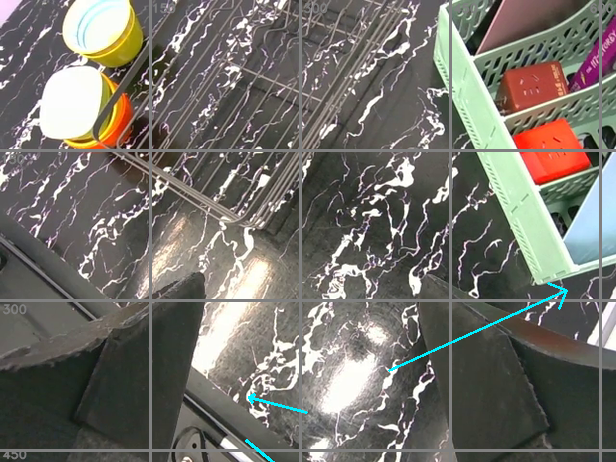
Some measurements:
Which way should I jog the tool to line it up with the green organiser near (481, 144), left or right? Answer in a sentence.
For alignment with the green organiser near (481, 144), the direction of travel is right.
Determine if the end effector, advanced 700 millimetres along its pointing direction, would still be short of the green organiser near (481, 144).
no
